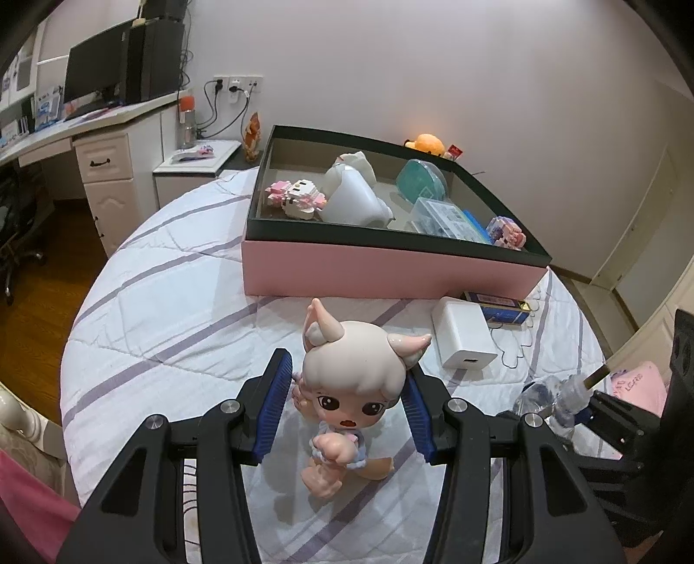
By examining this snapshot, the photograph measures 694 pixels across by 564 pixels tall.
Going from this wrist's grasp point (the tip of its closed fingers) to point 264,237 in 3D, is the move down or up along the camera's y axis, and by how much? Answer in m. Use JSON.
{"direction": "up", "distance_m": 0.062}

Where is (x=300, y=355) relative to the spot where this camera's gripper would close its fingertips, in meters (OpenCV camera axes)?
(-0.023, 0.006, 0.023)

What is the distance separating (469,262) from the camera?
18.7 centimetres

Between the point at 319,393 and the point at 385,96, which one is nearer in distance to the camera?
the point at 319,393

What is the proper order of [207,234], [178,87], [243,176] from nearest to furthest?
1. [207,234]
2. [243,176]
3. [178,87]

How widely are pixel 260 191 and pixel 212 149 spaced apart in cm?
110.7

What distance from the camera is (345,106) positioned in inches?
42.28

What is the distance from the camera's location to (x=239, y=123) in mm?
1073

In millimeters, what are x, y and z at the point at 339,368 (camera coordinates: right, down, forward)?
(0, 28, 86)

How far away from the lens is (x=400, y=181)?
326 millimetres

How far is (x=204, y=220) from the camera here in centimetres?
22.1

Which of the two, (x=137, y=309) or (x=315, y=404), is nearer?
(x=315, y=404)

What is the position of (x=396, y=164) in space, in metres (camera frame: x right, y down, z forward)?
(0.082, -0.177, 0.356)

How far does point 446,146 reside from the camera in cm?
122.7

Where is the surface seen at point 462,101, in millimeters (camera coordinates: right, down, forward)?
(632, -950, 1035)

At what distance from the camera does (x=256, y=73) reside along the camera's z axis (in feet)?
2.972

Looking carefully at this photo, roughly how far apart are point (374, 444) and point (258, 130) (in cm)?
122.4

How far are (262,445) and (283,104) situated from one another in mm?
1351

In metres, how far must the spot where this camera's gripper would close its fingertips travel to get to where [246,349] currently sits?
0.058

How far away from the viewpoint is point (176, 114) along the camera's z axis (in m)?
0.857

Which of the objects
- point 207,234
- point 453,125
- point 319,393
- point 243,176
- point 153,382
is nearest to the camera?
point 319,393

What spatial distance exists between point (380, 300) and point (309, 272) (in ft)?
0.201

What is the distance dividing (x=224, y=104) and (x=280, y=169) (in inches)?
43.09

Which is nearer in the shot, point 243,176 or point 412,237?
point 412,237

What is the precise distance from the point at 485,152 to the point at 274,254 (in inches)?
62.23

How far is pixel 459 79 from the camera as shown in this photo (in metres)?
0.944

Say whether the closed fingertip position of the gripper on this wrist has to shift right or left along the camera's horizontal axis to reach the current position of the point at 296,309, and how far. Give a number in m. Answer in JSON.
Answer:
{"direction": "left", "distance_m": 0.029}
